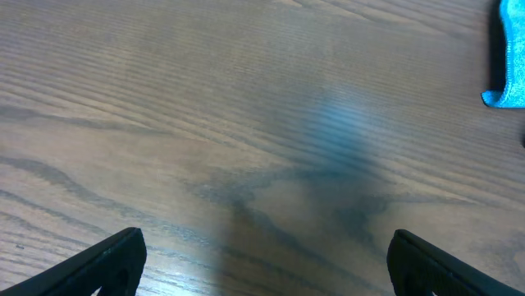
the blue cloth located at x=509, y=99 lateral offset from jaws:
0.218 meters to the right
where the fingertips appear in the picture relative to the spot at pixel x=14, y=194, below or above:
below
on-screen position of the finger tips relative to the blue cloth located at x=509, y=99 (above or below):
below
